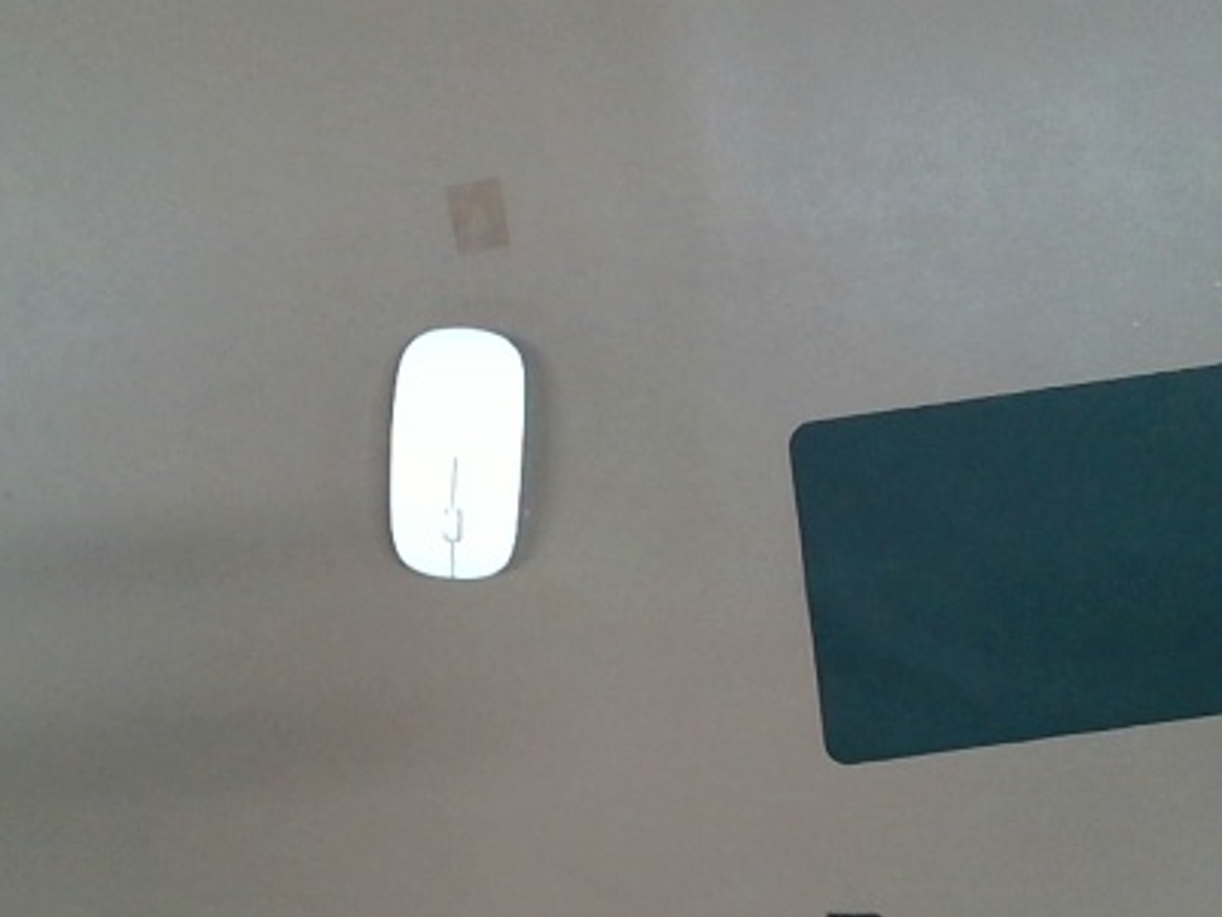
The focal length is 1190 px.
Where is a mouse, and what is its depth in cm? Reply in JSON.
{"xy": [461, 376], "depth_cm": 52.4}
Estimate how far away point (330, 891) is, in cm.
56.8
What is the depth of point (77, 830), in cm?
56.7
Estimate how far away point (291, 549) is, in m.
0.547
